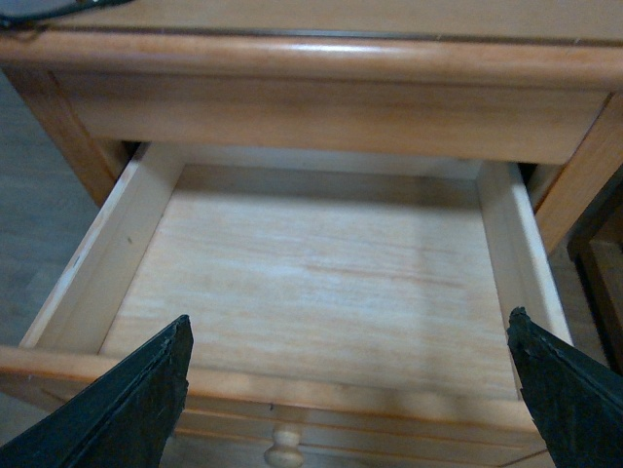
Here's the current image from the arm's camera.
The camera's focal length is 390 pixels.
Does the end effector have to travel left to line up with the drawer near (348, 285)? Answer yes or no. No.
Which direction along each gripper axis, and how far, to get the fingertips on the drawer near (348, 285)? 2.5 cm right; 14.5 cm down; 21.1 cm forward.
